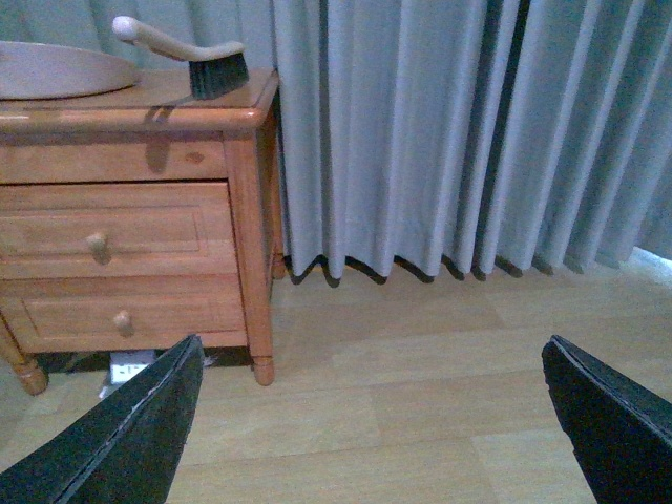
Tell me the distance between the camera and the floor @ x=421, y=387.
It's about 31.1 in away.
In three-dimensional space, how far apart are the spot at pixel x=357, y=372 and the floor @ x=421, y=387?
That's roughly 5.0 in.
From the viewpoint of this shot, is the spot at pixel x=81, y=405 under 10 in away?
no
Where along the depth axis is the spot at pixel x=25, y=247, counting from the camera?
Looks like 23.1 in.
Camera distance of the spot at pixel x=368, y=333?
It's 36.5 in away.
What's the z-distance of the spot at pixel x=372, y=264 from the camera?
Roughly 39.1 in from the viewpoint.
